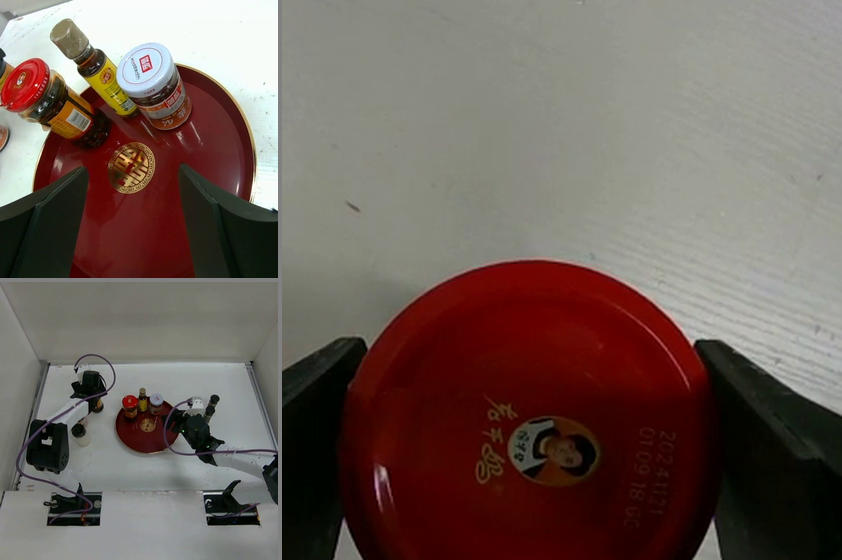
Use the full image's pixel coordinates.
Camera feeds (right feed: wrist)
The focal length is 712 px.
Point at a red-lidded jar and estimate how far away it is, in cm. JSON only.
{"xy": [529, 459], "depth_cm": 11.9}
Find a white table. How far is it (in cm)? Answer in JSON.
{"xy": [802, 51], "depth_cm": 27.5}
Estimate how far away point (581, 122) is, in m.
0.26
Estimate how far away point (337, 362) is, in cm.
13.0
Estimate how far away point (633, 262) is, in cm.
26.1
